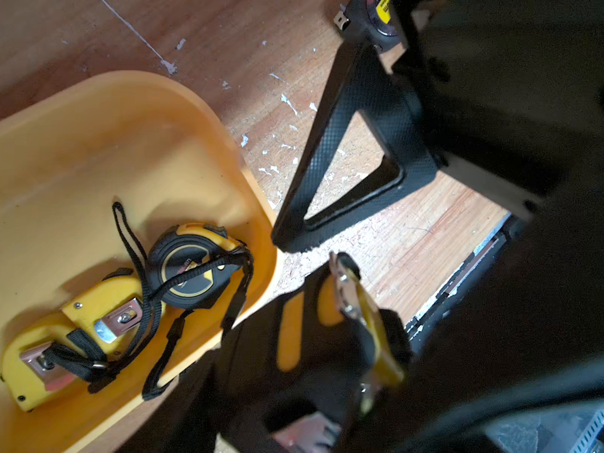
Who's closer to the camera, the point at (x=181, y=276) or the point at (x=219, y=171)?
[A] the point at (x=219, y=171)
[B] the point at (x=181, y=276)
[B]
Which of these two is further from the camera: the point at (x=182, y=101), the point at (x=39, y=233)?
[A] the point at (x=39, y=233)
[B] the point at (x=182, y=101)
[A]
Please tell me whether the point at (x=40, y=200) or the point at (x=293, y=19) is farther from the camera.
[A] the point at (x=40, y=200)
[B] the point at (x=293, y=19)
[B]
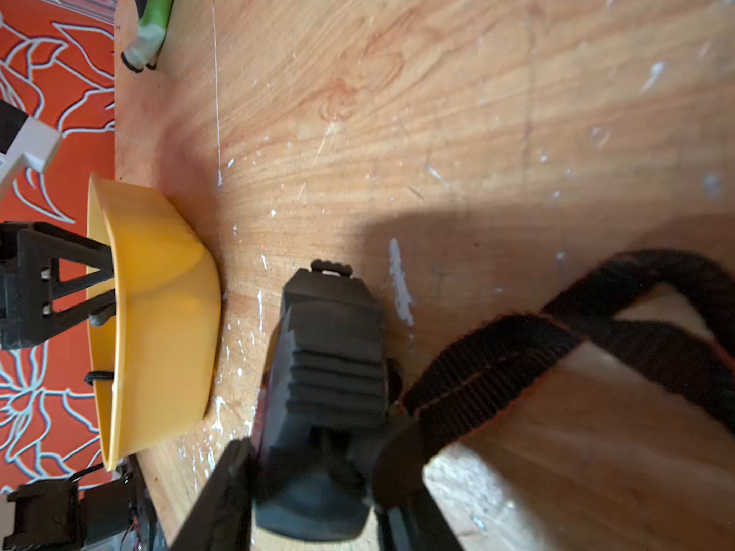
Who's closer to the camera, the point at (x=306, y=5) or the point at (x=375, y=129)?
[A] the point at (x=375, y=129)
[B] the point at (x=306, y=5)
[A]
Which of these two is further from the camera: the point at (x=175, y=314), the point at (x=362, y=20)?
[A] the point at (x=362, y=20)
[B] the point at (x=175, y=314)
[B]
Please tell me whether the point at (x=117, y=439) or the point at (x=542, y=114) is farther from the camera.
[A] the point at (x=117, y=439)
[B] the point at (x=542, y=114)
[A]
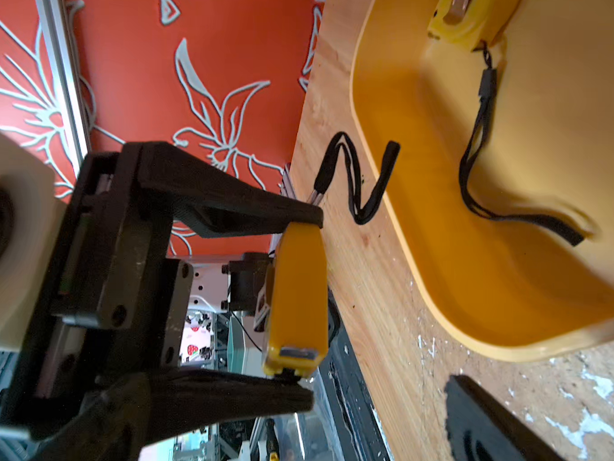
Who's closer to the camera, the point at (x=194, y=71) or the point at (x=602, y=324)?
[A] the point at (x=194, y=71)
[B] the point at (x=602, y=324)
[B]
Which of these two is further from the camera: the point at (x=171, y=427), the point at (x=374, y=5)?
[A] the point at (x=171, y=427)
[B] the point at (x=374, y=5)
[B]
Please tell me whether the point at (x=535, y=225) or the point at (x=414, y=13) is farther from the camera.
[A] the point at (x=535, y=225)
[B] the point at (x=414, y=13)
[B]
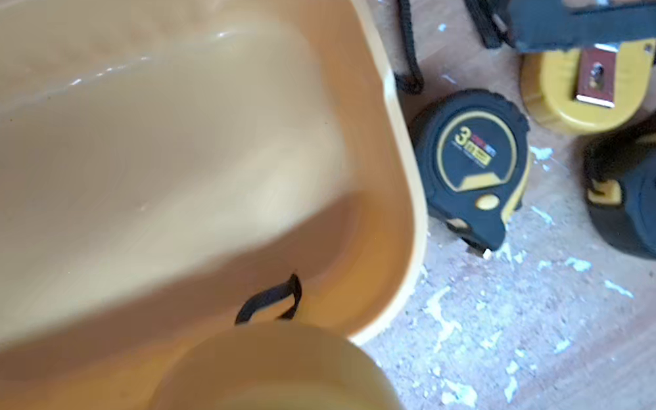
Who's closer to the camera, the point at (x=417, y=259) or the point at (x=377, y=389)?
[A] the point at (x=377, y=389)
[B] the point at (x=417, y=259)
[A]
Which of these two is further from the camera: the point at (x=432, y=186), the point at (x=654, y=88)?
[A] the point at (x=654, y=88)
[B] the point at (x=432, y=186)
[A]
